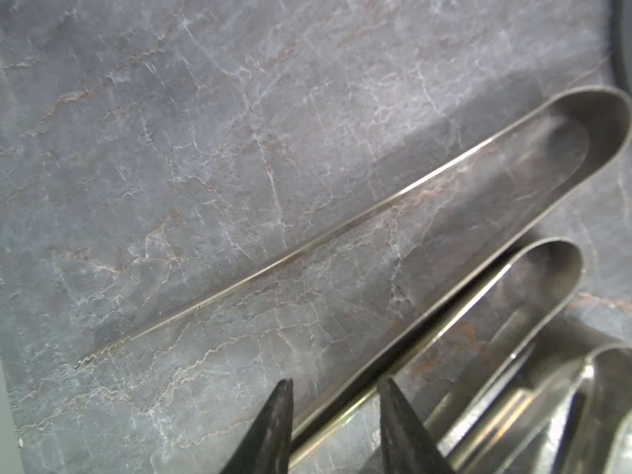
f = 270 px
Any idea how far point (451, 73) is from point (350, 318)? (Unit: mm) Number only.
99
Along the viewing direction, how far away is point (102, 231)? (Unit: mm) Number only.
149
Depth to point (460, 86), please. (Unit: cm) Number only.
9.5
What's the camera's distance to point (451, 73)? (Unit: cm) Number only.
9.6
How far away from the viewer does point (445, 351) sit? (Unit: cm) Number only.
10.1
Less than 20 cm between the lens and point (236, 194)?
yes
